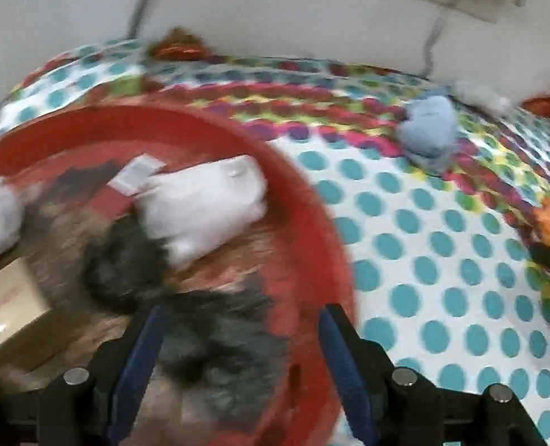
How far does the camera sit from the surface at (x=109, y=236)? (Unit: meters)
Close to 0.180 meters.
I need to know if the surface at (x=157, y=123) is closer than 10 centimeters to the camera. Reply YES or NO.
NO
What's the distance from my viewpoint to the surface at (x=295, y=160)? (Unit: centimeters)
Estimated at 28.9 centimeters.
